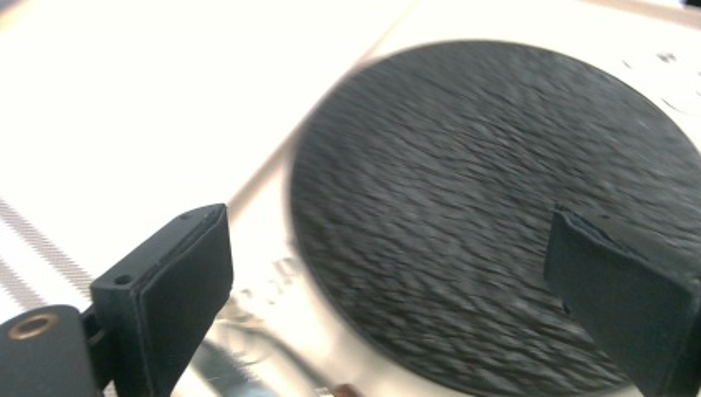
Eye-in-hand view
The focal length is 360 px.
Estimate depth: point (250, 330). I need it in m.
~0.176 meters
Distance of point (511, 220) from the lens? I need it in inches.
~7.7 inches
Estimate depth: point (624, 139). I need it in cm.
~21.6 centimeters
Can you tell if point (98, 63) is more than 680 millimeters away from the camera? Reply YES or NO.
NO
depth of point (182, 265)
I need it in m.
~0.071 meters
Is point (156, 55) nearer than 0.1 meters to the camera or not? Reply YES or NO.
NO
